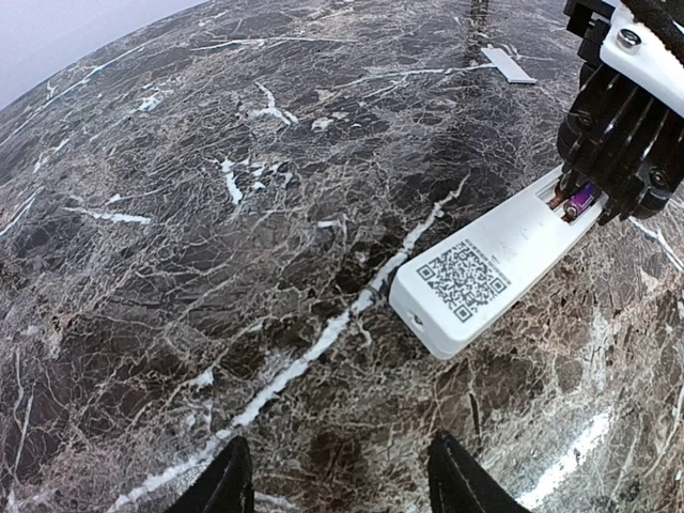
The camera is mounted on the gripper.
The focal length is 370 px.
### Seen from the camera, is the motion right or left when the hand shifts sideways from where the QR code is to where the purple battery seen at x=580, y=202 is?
right

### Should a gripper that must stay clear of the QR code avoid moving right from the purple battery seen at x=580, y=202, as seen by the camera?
no

